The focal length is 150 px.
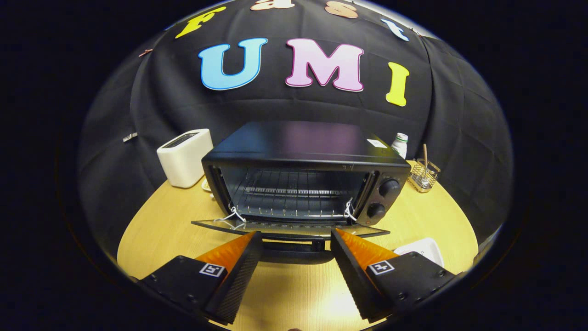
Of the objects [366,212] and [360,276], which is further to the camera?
[366,212]

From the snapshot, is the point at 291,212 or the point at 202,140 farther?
the point at 202,140

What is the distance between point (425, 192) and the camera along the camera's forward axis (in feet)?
1.309

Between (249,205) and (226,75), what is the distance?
2.010 feet

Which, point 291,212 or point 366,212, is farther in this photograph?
point 291,212

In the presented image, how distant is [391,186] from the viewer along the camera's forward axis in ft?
0.685

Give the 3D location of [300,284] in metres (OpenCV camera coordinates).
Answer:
(0.005, 0.231, 0.195)

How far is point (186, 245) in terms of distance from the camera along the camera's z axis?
23.2 centimetres

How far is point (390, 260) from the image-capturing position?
63 mm

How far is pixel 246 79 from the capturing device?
1.625ft

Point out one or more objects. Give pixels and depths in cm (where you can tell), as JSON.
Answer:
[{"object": "door handle", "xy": [296, 250]}, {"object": "toaster oven", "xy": [306, 179]}, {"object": "wire holder", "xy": [424, 177]}, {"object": "white dish", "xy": [424, 248]}, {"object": "small bottle", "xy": [400, 143], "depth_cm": 37.2}]

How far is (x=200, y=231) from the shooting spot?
0.904 ft

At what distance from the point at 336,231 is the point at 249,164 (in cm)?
14.5

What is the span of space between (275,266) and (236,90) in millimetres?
706

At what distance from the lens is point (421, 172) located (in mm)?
435

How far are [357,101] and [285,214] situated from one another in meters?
0.655

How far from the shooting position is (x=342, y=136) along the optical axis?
281 millimetres

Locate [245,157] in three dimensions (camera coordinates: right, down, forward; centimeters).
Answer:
(-7.2, -2.1, 19.8)
